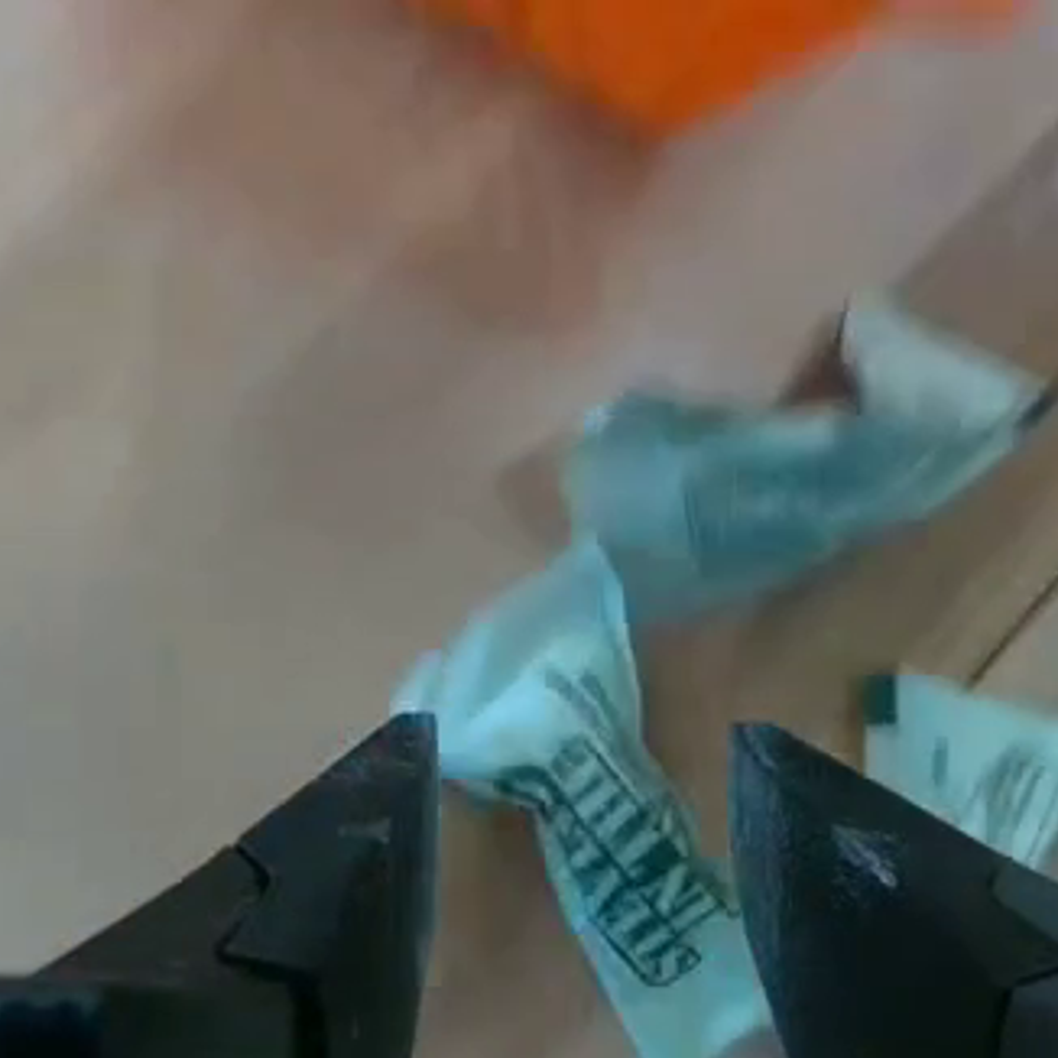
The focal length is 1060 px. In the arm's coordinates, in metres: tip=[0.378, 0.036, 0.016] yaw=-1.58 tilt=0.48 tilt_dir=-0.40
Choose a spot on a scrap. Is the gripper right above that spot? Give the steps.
Scrap: pixel (589, 809)
Going straight down, the gripper lands at: (592, 776)
Error right in the image ≈ -0.001 m
Error up in the image ≈ -0.003 m
Image right, in the arm's axes = (cos(yaw), sin(yaw)) = (cos(-1.58), sin(-1.58)) = (-0.009, -1.000)
Image up, in the arm's axes = (-sin(yaw), cos(yaw)) = (1.000, -0.009)
Move = error right × image right + error up × image up = -0.001 × (-0.009, -1.000) + (-0.003) × (1.000, -0.009) = (-0.003, 0.001) m
New position = tip + move = (0.378, 0.036) + (-0.003, 0.001) = (0.375, 0.037) m
Distance to move = √((-0.003)² + 0.001²) = 0.003 m
Lined up (within 0.02 m)? 0.003 < 0.02, so yes
